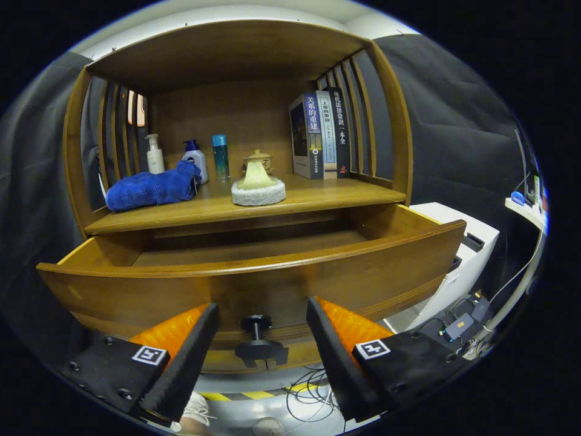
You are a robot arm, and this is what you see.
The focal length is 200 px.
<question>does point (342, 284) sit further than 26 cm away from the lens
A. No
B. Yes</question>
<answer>A.</answer>
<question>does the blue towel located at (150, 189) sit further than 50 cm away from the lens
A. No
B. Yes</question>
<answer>A.</answer>
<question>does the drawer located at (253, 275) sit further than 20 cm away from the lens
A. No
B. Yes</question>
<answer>A.</answer>
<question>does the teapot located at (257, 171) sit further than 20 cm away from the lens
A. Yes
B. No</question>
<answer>A.</answer>
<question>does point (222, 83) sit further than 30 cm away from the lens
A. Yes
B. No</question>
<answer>A.</answer>
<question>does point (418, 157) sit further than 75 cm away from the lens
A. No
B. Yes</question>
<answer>B.</answer>
